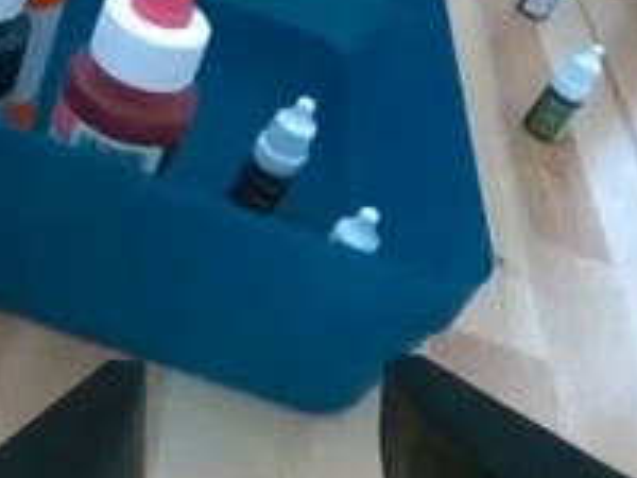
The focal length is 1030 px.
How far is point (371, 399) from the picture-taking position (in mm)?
332

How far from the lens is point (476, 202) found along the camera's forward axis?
0.306m

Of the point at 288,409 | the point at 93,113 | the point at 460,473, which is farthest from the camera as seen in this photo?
the point at 288,409

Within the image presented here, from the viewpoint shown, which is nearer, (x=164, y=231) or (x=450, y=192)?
(x=164, y=231)

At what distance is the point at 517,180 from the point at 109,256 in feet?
0.822

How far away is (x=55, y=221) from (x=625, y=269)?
0.904 feet

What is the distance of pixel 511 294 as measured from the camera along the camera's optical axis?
0.407 metres

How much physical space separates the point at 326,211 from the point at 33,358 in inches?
5.72

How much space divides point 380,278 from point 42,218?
90 millimetres

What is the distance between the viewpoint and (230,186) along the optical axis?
15.06 inches

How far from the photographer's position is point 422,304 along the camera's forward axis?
28.0cm

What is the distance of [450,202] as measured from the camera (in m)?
0.322

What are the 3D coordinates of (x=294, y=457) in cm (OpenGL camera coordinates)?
(-0.8, -6.3, -30.1)

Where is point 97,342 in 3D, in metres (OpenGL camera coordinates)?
(-0.066, -0.030, -0.299)

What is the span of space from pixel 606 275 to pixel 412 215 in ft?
0.438

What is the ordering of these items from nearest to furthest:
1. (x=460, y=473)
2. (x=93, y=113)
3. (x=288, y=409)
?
(x=460, y=473)
(x=93, y=113)
(x=288, y=409)

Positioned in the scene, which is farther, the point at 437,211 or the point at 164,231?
the point at 437,211

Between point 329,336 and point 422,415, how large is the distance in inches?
7.84

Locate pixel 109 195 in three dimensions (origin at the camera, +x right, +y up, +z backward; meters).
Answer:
(-0.053, 0.011, -0.258)

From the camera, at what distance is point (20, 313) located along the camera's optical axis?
0.958ft

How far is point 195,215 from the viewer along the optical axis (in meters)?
0.261

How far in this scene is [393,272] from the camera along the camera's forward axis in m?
0.273
